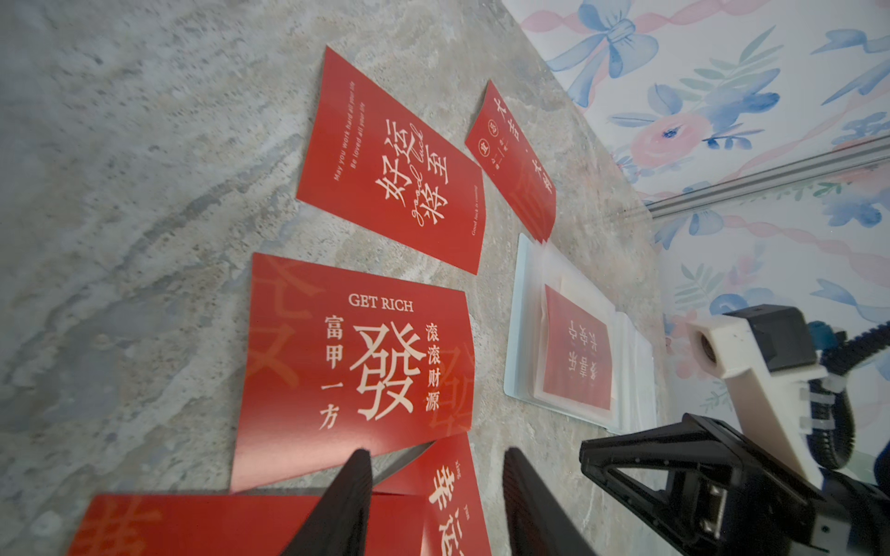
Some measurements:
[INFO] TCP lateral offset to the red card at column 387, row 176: 3.1cm left
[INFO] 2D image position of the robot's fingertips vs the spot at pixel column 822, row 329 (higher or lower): lower
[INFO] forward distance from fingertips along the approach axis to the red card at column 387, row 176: 13.6cm
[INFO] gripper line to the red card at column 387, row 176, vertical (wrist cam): 5.7cm up
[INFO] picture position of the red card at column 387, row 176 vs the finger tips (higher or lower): higher
